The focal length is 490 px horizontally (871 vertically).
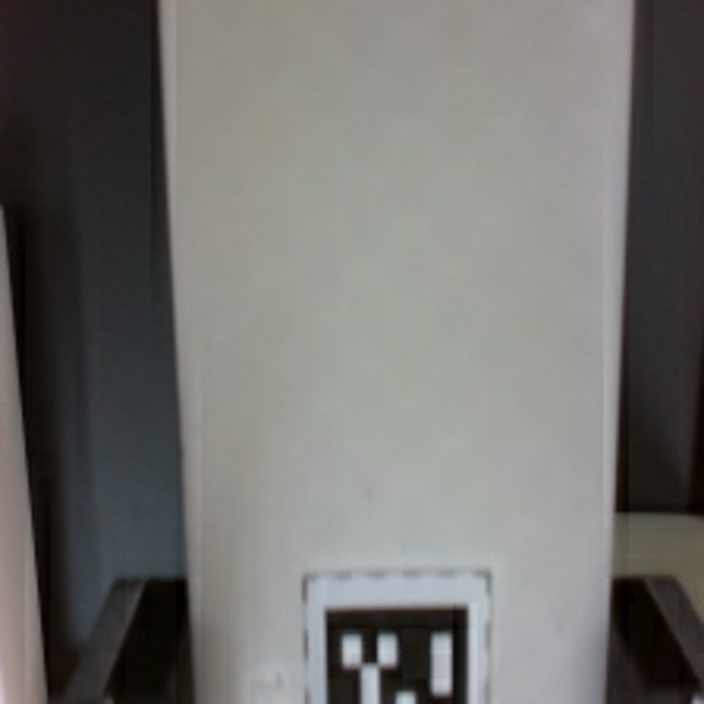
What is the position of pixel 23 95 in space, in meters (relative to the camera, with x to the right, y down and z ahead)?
(-0.151, -0.064, 0.224)

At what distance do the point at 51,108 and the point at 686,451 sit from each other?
0.312m

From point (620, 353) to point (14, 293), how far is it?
0.948 ft

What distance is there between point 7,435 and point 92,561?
0.053 m

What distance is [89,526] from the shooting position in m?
0.254

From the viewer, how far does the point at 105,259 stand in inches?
9.25

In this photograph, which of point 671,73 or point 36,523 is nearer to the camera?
point 671,73

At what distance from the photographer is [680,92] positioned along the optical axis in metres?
0.220

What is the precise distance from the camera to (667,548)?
0.244 meters

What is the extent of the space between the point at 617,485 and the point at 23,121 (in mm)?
297

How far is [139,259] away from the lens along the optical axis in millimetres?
235

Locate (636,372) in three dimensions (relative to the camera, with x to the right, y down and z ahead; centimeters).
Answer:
(13.3, 0.7, 23.7)

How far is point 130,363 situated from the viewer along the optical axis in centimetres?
24.2

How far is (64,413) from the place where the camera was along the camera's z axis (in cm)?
24.6

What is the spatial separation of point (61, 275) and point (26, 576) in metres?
0.090

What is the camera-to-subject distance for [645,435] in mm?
242

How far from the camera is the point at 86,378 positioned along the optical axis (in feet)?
0.798

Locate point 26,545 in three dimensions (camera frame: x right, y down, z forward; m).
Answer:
(-0.166, 0.056, 0.250)

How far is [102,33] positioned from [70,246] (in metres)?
0.058
